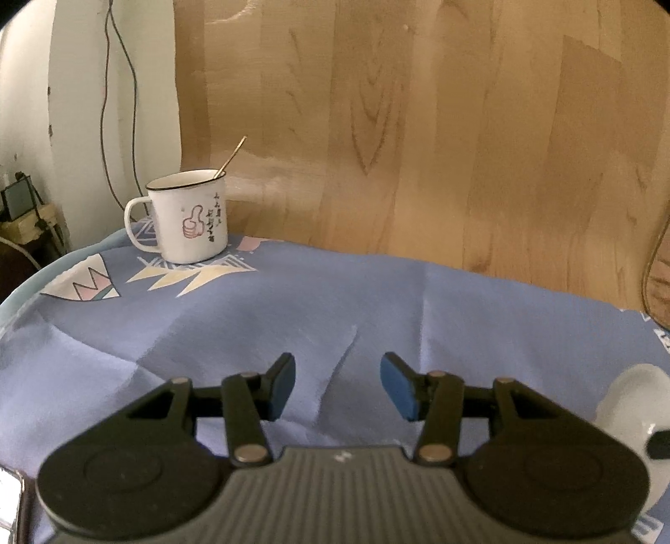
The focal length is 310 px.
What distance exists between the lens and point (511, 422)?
0.214ft

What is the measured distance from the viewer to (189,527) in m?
0.04

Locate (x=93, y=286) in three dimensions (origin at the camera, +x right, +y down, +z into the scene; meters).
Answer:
(-0.253, -0.002, 0.241)

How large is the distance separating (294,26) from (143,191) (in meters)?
0.36

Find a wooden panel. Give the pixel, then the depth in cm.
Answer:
[418,125], 31.8 cm

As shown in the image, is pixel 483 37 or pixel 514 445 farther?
pixel 483 37

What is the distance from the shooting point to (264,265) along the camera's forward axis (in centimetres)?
29.6

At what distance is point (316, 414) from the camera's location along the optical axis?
6.30 inches

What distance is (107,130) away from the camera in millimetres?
361

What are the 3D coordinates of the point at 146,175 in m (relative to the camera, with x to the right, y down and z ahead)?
(-0.332, -0.189, 0.425)

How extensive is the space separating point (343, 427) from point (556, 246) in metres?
0.35

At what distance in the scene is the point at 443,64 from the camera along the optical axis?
0.27 m

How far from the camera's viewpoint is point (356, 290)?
0.27m

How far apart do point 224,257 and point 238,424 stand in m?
0.28

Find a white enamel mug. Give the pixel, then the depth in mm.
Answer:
(188,220), 280 mm

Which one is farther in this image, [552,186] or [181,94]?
[181,94]

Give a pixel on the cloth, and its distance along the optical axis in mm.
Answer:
(335, 301), 254 mm

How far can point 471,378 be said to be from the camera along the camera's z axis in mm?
193

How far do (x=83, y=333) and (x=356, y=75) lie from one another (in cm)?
38.0

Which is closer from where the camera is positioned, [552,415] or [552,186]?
[552,415]
